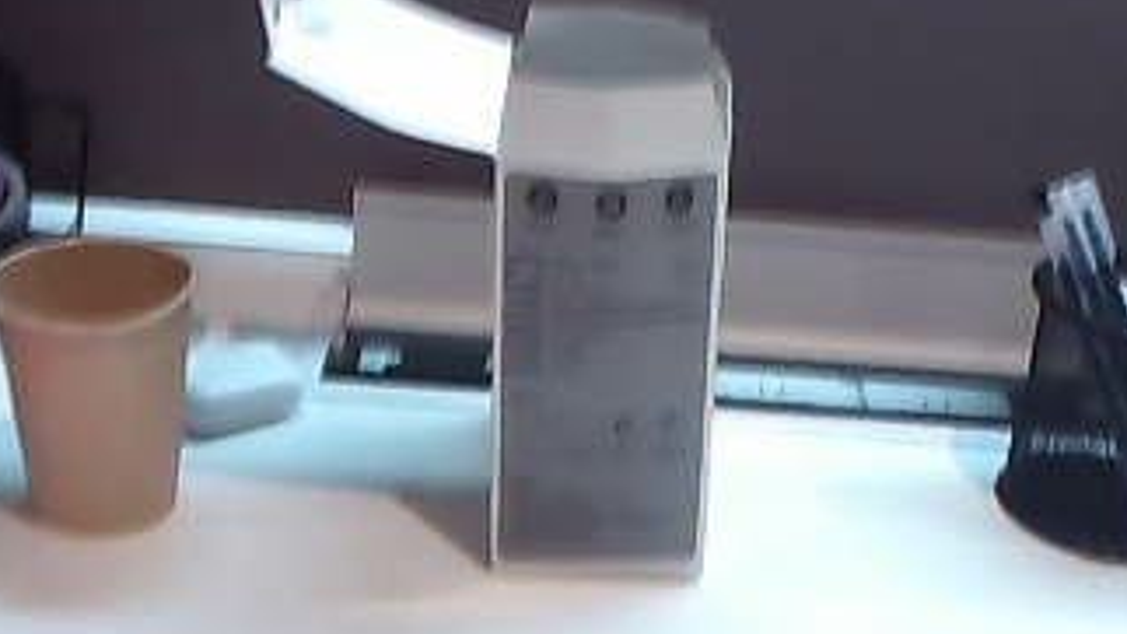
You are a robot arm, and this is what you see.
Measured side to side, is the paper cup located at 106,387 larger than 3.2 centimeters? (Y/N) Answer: Y
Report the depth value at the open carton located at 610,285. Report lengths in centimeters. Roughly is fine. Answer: Looks like 54 centimeters.
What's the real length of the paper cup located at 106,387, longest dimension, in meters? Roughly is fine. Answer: close to 0.11 meters
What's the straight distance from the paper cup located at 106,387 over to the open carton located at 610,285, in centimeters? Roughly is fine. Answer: About 18 centimeters, straight-line.
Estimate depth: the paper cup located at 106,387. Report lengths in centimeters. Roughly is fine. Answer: Roughly 56 centimeters.
